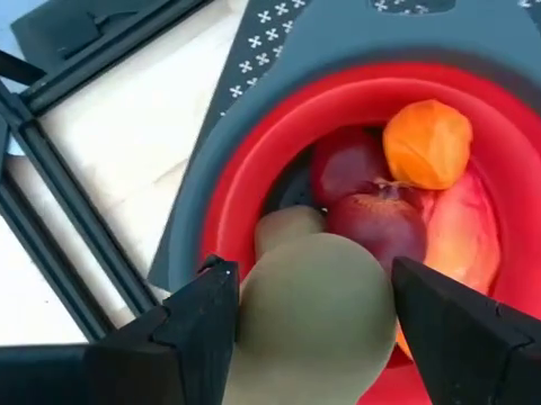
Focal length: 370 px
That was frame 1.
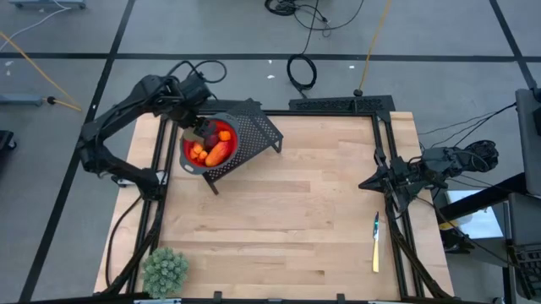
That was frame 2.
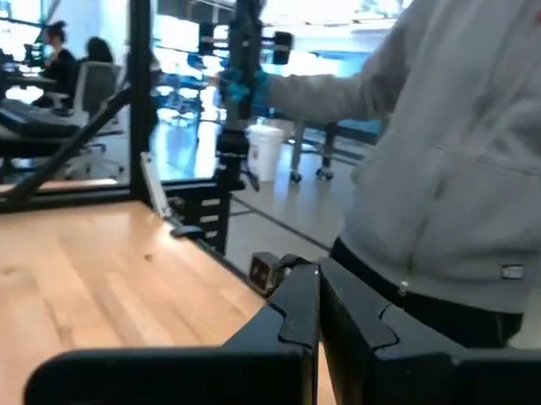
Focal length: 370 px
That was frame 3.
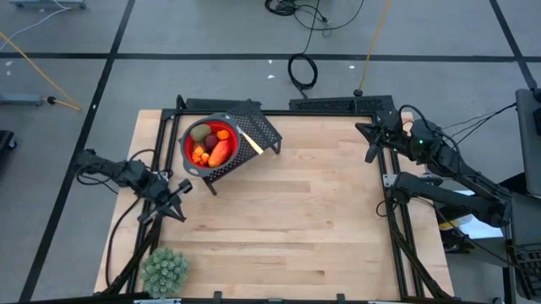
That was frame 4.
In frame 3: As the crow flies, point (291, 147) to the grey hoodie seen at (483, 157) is 419 cm.
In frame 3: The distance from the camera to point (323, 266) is 10 cm.
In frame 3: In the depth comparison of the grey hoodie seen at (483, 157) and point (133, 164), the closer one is the grey hoodie seen at (483, 157).
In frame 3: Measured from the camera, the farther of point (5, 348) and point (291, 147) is point (291, 147).
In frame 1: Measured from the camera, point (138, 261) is 38 cm away.
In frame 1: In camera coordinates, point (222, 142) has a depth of 15 cm.
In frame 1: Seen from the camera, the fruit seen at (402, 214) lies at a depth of 16 cm.
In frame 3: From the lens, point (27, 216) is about 66 cm away.
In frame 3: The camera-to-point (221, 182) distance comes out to 93 cm.
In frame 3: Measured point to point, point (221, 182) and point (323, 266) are 85 cm apart.
